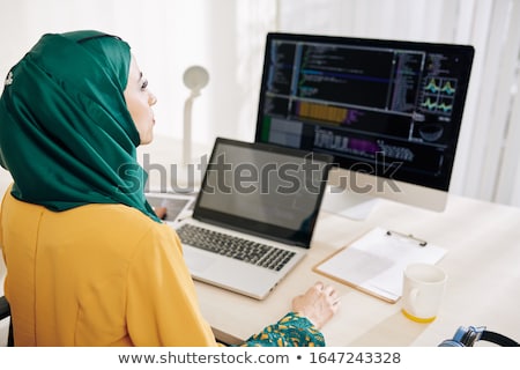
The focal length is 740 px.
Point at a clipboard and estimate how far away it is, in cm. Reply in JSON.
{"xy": [378, 261], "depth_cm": 177.7}
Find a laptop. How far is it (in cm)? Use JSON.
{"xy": [253, 215], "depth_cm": 189.6}
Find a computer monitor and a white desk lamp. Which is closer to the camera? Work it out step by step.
Computer monitor: pixel (369, 113), depth ≈ 193.9 cm
White desk lamp: pixel (194, 86), depth ≈ 230.2 cm
Comparison: 193.9 < 230.2
Answer: computer monitor
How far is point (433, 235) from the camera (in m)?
1.937
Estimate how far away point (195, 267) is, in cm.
172.7
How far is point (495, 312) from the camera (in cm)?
160.9
